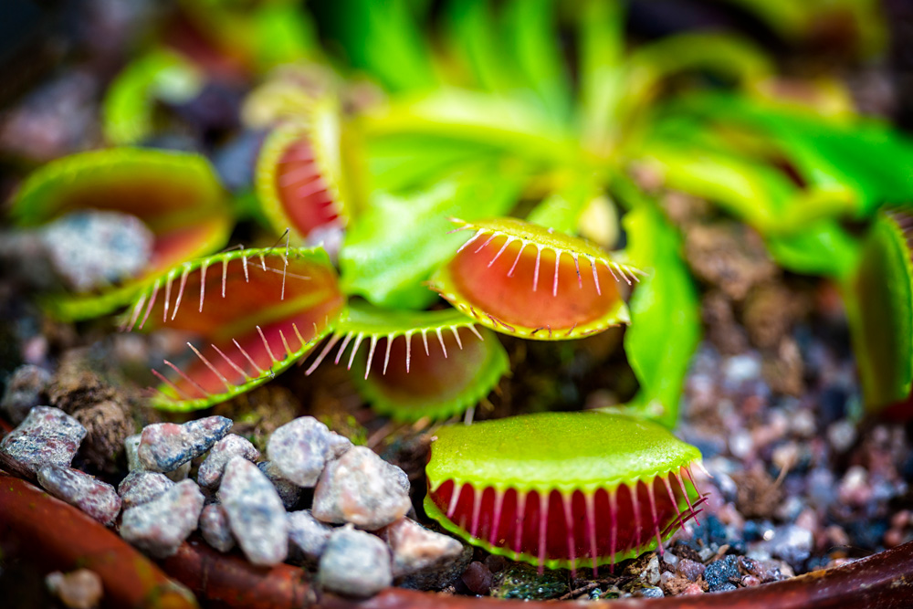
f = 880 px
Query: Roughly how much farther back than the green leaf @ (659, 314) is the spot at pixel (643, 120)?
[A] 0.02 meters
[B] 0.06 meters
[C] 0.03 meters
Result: C
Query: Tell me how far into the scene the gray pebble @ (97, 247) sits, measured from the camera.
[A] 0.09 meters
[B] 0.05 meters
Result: A
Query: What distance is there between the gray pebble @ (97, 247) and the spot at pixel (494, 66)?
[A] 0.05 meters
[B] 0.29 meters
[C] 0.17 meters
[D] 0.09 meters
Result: A
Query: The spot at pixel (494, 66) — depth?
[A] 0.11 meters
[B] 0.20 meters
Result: A
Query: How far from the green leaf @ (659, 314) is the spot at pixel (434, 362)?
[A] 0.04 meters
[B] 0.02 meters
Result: B
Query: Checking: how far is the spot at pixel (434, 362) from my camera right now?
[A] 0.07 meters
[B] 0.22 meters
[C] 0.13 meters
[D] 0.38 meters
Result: A
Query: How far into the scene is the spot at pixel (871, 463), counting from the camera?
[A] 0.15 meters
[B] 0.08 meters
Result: B
